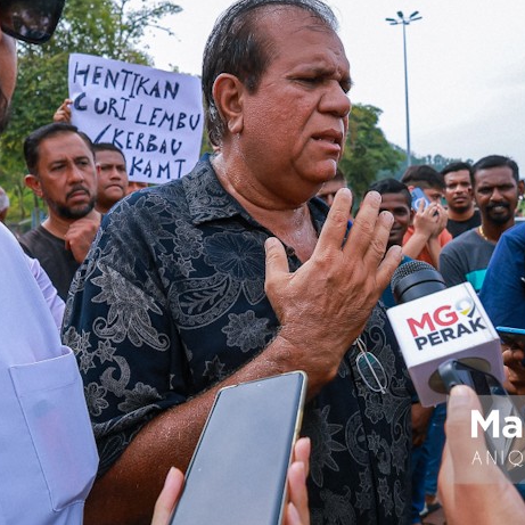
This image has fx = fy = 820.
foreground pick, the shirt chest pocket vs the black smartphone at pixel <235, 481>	the black smartphone
